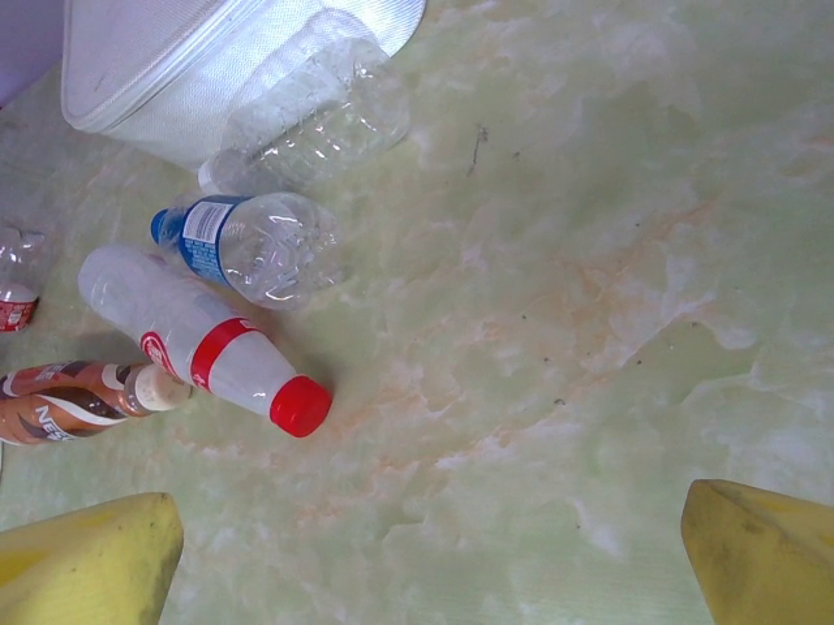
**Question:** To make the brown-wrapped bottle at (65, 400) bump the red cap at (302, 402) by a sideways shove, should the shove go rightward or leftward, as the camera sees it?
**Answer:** Rightward

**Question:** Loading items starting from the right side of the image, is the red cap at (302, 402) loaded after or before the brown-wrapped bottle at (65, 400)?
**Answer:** Before

